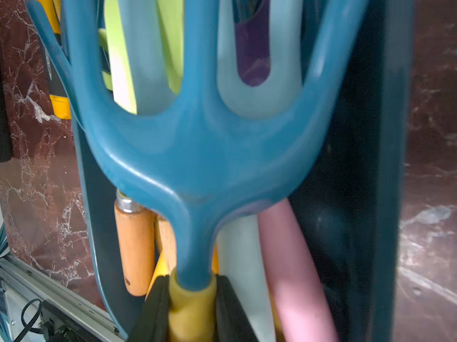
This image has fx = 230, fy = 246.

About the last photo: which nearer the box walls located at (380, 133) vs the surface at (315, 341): The box walls located at (380, 133)
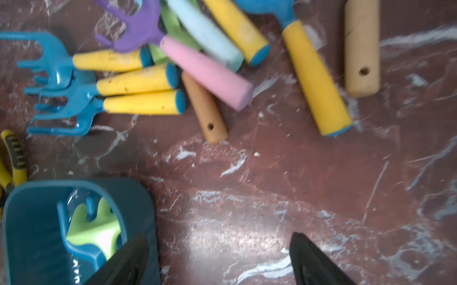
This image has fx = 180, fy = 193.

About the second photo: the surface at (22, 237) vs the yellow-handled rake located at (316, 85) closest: The yellow-handled rake located at (316, 85)
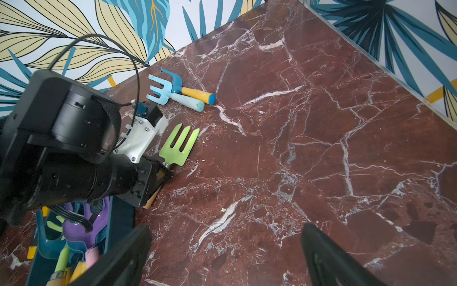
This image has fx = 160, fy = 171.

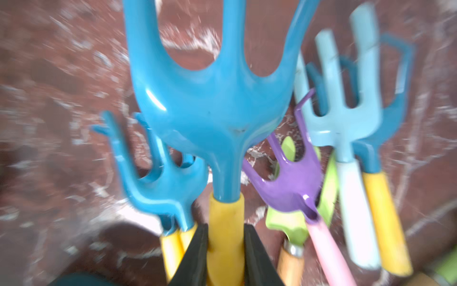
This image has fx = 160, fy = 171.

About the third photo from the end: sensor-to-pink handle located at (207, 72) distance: 0.163 meters
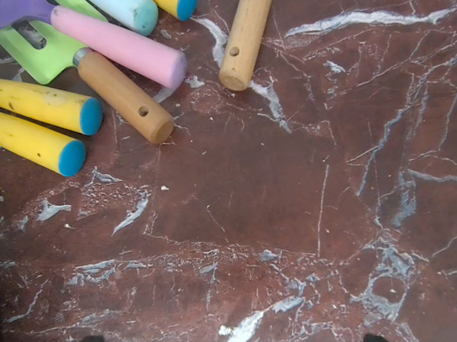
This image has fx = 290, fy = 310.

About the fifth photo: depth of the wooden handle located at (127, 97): 0.205 meters
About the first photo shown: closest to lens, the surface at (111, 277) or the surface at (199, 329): The surface at (199, 329)
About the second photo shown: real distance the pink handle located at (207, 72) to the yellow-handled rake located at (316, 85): 0.099 meters
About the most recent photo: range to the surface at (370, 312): 0.188 meters
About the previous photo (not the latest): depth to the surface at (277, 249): 0.178 meters
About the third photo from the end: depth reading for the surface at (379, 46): 0.340 meters
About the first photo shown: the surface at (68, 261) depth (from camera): 0.306 meters
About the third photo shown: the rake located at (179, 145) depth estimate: 0.364 meters
